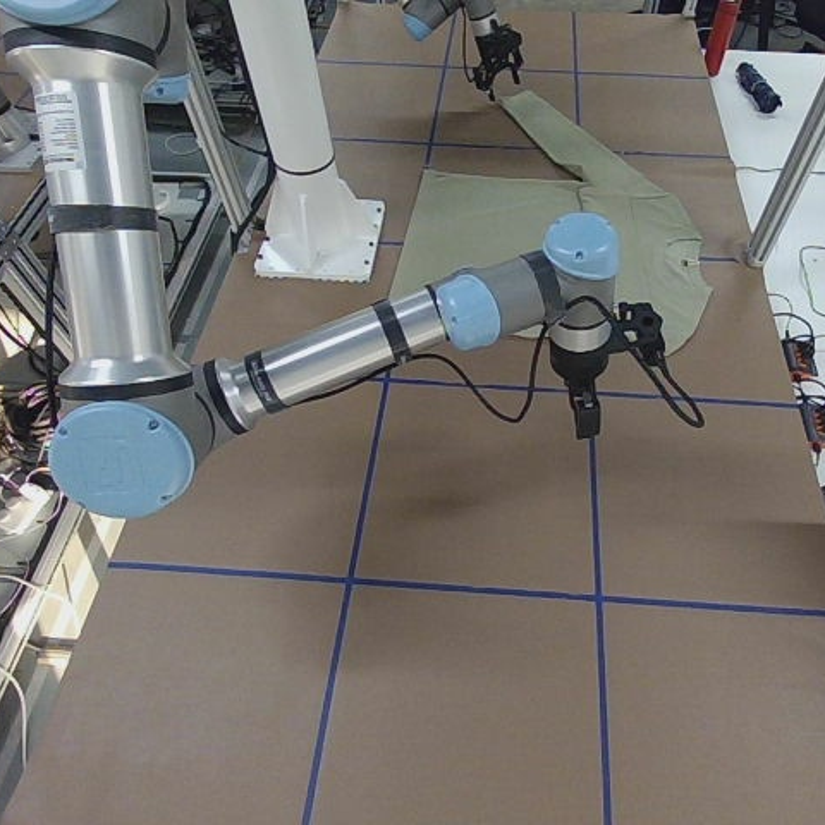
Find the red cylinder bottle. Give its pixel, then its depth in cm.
(722, 28), 199.0 cm
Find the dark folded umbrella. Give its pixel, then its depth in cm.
(767, 100), 196.0 cm
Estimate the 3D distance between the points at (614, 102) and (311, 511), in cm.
148.1
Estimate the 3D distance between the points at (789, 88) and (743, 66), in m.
0.174
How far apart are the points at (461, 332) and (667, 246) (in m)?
0.996
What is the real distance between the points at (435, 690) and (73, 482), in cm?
58.8
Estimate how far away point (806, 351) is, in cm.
136.9
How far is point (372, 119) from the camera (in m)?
1.784
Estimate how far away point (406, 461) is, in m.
1.151
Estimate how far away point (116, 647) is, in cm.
96.4
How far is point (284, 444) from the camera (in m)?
1.169
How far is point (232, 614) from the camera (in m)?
0.990
